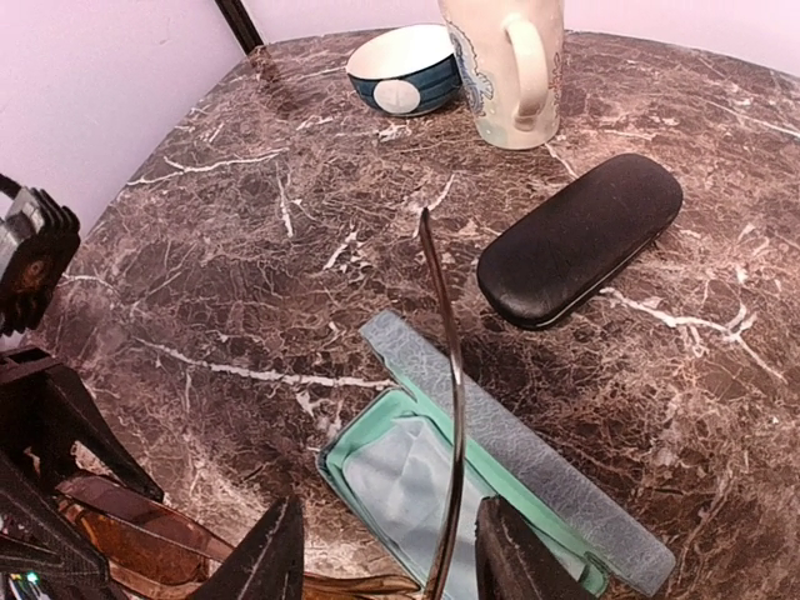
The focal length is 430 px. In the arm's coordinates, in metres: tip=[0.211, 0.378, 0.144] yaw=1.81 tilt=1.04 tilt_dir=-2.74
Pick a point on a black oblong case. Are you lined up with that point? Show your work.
Black oblong case: at (579, 238)
Spot straight below the gripper: (457, 532)
Error right in the image ≈ 0.088 m
Error up in the image ≈ 0.149 m
Image right, in the arm's axes = (cos(yaw), sin(yaw)) = (cos(1.81), sin(1.81)) = (-0.237, 0.972)
Image up, in the arm's axes = (-sin(yaw), cos(yaw)) = (-0.972, -0.237)
Move = error right * image right + error up * image up = 0.088 * (-0.237, 0.972) + 0.149 * (-0.972, -0.237) = (-0.166, 0.050) m
New position = tip + move = (0.211, 0.378) + (-0.166, 0.050) = (0.045, 0.428) m
Length of the move = sqrt((-0.166)^2 + 0.050^2) = 0.173 m
Lined up (within 0.02 m)? 0.173 >= 0.02, so no
